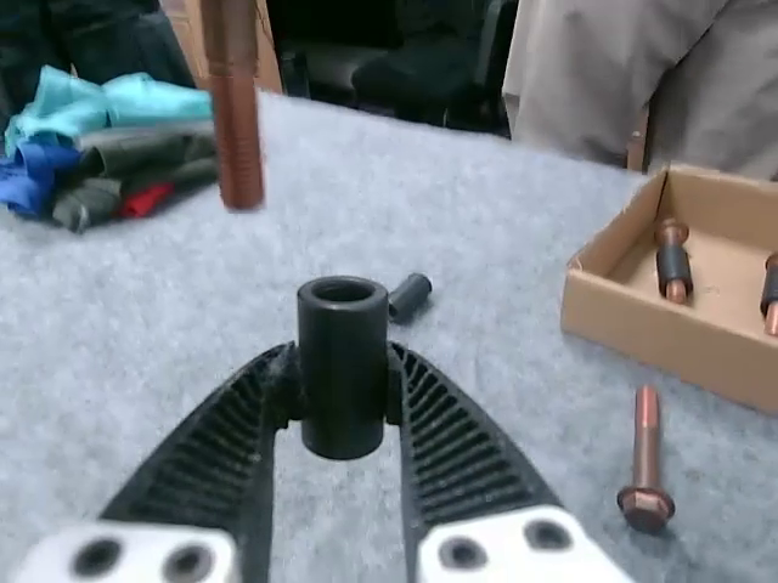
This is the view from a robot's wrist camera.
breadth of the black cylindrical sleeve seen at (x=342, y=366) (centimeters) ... 1.8
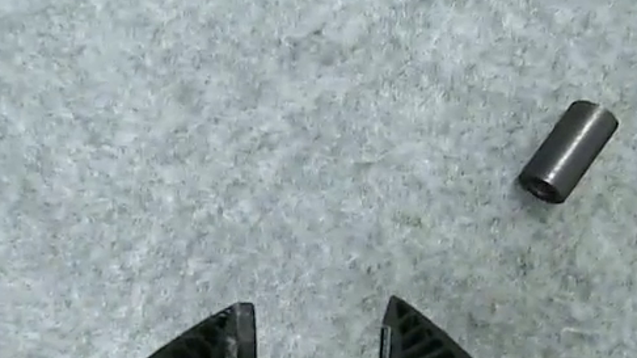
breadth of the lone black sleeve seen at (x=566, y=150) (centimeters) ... 1.6
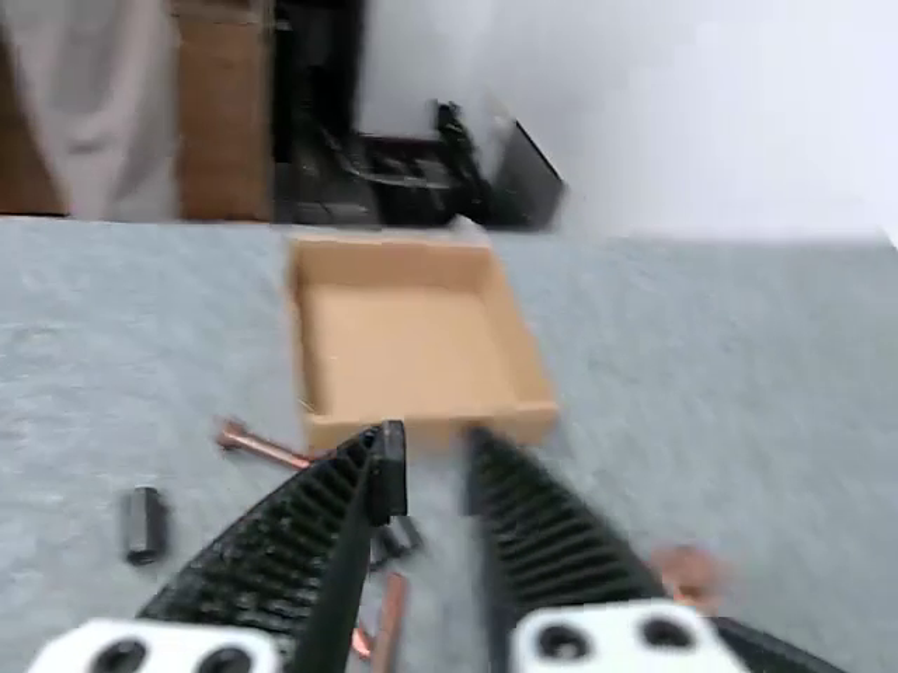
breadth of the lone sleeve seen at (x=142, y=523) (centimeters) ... 2.3
